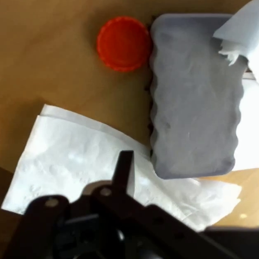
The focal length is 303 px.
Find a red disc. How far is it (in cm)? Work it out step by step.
Position in the image: (124, 43)
Edge pixels: (116, 17), (131, 71)
Apparent size = √((131 − 116)² + (71 − 17)²) = 56 px
True size ≈ 3.2 cm
Distance = focal length × true size / apparent size = 303 × 3.2 / 56 = 17.3 cm
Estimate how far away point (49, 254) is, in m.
0.084
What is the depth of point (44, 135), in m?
0.198
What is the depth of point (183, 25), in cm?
16.6
